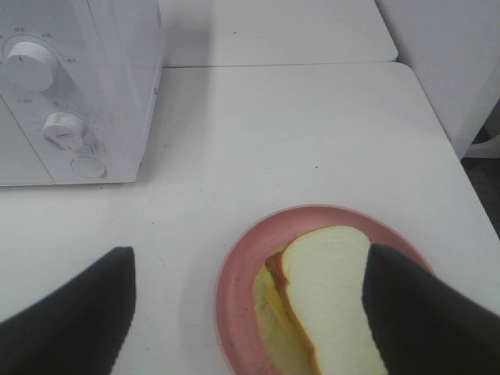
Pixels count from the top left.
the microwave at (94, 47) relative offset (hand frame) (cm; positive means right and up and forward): [-12.7, 5.2, 25.2]
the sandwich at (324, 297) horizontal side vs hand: right
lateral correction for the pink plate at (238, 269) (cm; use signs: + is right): -0.7
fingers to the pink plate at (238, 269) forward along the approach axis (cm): 22.6
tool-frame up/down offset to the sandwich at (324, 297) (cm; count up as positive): -14.3
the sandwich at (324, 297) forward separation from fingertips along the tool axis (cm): 16.7
